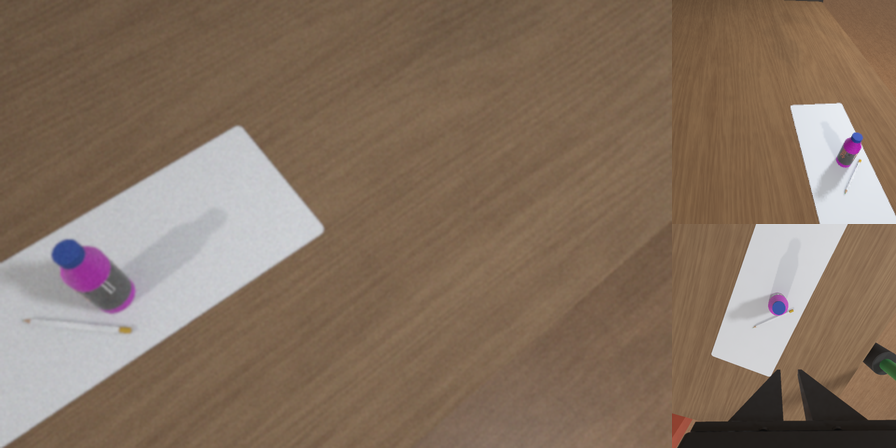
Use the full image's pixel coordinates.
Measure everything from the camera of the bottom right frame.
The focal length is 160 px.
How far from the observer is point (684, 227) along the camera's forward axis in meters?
0.40

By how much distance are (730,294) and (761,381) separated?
1.056 feet

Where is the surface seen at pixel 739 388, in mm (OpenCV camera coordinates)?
(-165, 197, 574)

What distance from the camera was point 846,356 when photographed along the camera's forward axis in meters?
0.56

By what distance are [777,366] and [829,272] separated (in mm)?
340

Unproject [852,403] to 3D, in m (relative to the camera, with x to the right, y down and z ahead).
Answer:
(0.768, 0.760, 1.802)

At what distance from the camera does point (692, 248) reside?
0.41 m

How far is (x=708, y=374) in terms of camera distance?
1.789 feet

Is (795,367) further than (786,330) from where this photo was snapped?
Yes

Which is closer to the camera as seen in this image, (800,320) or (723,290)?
(723,290)

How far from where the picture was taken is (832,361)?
561mm

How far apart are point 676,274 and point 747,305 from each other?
21.5 cm

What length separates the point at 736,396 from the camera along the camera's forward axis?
584 mm

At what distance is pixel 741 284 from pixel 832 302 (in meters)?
0.28

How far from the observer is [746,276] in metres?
0.45

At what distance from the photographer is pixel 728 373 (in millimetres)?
549
